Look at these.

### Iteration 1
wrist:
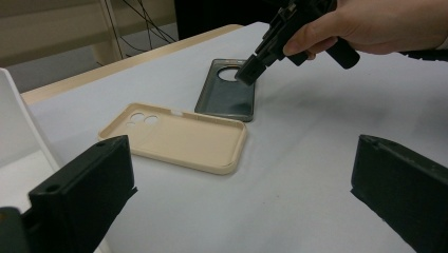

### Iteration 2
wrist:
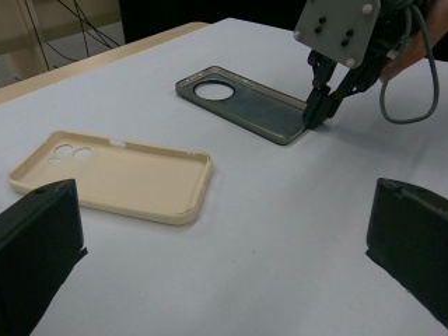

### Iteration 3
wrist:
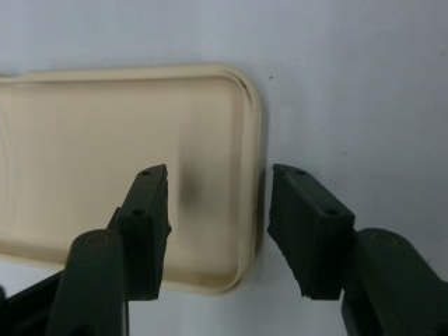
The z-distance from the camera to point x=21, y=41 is 12.7cm.
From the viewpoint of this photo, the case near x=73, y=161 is 13.0cm away.
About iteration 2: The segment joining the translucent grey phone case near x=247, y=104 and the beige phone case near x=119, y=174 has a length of 17.6cm.
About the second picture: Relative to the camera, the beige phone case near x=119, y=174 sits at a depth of 27.0cm.
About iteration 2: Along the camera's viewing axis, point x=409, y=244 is 7.7cm out.
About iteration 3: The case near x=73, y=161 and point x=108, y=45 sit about 5.2cm from each other.
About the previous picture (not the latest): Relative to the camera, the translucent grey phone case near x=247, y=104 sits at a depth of 36.7cm.
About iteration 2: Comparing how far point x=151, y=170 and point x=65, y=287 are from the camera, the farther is point x=151, y=170.
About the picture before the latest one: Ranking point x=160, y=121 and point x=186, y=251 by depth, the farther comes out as point x=160, y=121.
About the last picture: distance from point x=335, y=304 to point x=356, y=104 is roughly 7.0cm
